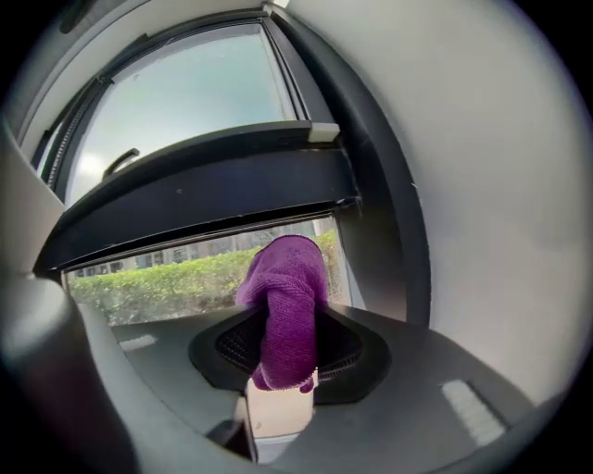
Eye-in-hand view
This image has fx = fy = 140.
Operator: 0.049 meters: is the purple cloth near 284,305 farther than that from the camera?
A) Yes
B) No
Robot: A
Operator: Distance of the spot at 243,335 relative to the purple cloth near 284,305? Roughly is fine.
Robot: 0.03 meters.
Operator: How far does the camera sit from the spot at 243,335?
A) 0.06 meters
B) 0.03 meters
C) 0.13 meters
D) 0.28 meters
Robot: A
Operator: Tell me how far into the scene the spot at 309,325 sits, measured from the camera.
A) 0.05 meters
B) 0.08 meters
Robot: B
